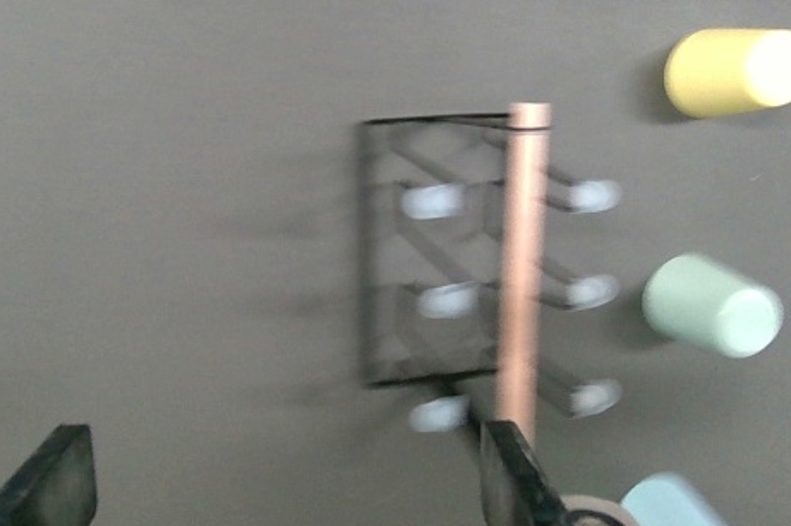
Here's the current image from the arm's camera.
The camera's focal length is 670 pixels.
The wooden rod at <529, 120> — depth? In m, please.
~0.382 meters
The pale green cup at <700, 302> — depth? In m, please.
~0.534 meters
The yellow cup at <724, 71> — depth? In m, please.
~0.521 meters
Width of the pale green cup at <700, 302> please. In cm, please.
~6.8 centimeters
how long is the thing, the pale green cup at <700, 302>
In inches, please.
~4.5 inches
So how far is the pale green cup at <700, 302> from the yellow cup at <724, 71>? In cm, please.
~18.6 centimeters
